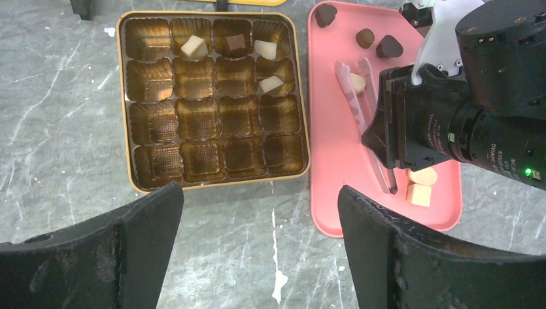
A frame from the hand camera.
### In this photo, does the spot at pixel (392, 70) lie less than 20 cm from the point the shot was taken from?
no

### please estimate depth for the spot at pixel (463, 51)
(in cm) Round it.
17

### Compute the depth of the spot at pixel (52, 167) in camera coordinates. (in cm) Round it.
30

